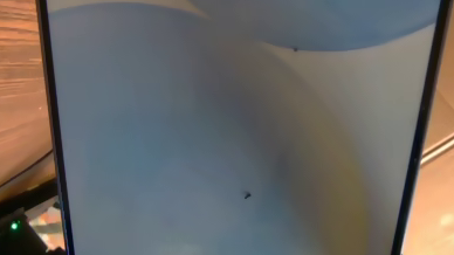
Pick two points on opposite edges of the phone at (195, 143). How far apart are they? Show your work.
Real span ≈ 7.4 cm
Edge pixels: (54, 143), (421, 143)
Span in the image = 421 - 54 = 367 px
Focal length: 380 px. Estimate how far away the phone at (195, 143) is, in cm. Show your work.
Depth = focal length * real span / span in the image = 380 * 7.4 / 367 = 7.7 cm
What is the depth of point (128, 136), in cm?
7.6
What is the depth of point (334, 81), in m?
0.072
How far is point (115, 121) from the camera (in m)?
0.075
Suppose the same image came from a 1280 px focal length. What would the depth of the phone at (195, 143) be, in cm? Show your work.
Depth = focal length * real span / span in the image = 1280 * 7.4 / 367 = 25.8 cm
